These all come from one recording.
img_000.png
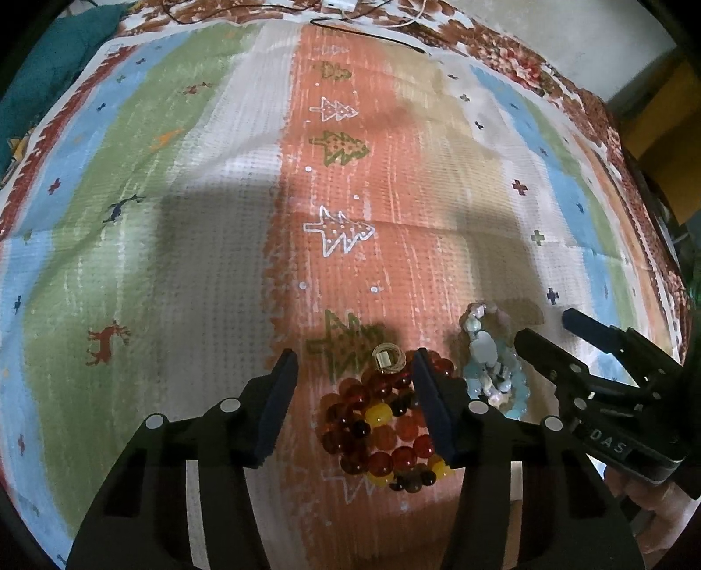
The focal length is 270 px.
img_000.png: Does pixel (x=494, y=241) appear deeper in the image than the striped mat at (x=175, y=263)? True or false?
True

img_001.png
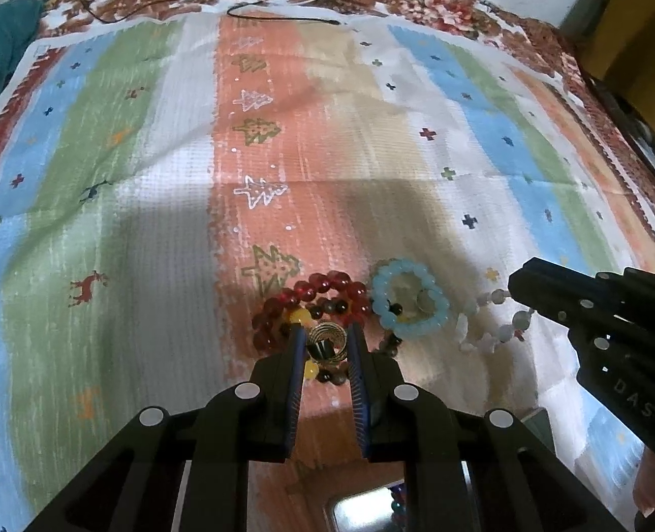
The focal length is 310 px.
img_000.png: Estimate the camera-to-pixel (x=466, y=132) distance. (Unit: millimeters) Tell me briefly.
It's roughly 245 millimeters from the lens.

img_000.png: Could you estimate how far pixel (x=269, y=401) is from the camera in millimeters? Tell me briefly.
82 millimeters from the camera.

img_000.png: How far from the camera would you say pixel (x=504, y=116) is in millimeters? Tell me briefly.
Roughly 293 millimeters.

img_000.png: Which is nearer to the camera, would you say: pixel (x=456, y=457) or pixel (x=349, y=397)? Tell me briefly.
Pretty sure it's pixel (x=456, y=457).

